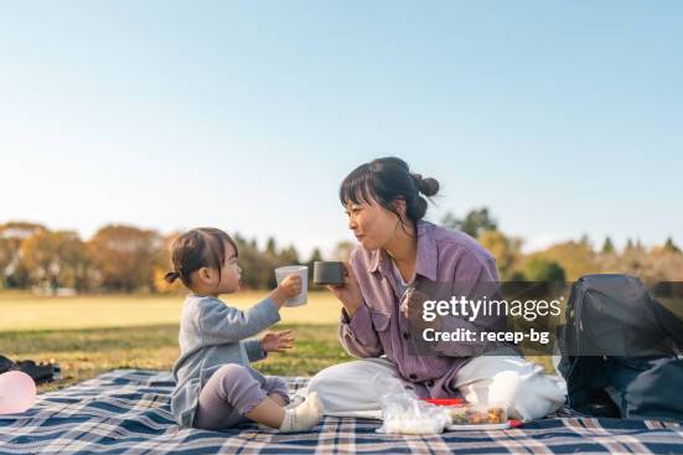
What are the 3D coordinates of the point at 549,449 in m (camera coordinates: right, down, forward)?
(1.01, 1.07, 3.45)

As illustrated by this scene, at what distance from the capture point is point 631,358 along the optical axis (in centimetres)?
441

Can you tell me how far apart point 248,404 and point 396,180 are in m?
1.58

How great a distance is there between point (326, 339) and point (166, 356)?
382 centimetres

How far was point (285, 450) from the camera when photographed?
3.44m

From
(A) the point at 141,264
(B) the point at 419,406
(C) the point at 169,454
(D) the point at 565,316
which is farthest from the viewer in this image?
(A) the point at 141,264

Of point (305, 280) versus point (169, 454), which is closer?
point (169, 454)

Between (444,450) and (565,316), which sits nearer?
(444,450)

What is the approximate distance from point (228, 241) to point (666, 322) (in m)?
2.68

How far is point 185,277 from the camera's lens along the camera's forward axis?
416cm

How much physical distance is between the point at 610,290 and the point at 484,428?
127 cm

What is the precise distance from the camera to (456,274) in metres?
4.51

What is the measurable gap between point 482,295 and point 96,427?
2.40 m

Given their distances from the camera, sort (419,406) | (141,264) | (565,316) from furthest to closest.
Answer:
(141,264) > (565,316) > (419,406)

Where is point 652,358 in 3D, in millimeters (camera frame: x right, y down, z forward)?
(1880, 794, 4330)

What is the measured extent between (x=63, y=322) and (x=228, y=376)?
1361 cm

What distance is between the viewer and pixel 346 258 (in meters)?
4.94

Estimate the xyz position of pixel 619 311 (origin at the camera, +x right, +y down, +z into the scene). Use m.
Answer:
(1.72, 0.52, 4.45)

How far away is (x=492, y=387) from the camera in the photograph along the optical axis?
13.8 ft

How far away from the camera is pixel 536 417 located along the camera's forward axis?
167 inches

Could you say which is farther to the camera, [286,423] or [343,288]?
[343,288]

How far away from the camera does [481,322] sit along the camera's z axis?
442 cm

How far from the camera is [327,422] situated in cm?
424
